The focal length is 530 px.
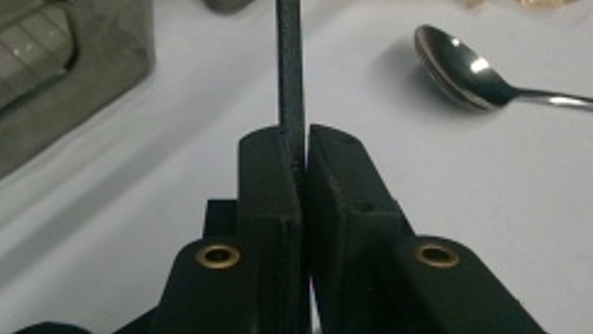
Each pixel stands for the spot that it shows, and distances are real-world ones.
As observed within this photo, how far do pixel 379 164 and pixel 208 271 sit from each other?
0.468 ft

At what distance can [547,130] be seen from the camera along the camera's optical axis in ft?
0.737

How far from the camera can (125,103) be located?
0.637ft

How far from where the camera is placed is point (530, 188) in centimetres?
20.9

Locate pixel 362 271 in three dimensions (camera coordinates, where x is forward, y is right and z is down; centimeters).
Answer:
(7.9, 0.9, 1.5)

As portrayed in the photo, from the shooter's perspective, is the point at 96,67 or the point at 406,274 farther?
the point at 96,67

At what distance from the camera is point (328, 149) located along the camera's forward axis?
0.308 ft

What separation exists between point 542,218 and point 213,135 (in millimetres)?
125

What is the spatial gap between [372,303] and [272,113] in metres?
0.133

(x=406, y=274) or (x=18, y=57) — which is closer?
(x=406, y=274)

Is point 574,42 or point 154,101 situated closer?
point 154,101

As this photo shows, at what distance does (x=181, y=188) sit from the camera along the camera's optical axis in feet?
0.600

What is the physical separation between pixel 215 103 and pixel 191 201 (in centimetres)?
4.2

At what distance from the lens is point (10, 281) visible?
158 mm

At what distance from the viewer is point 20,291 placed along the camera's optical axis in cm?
15.8

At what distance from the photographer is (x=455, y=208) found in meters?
0.200

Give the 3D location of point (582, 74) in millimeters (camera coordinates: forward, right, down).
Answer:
(243, 125, -41)
